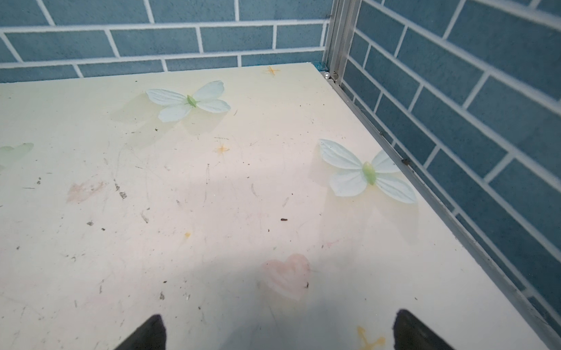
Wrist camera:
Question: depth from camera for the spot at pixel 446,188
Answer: Roughly 29.9 centimetres

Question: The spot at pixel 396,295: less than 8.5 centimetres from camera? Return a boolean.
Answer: False

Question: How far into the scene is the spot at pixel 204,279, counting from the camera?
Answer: Roughly 16.2 centimetres

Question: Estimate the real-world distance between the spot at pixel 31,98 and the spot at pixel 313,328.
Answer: Roughly 41.6 centimetres

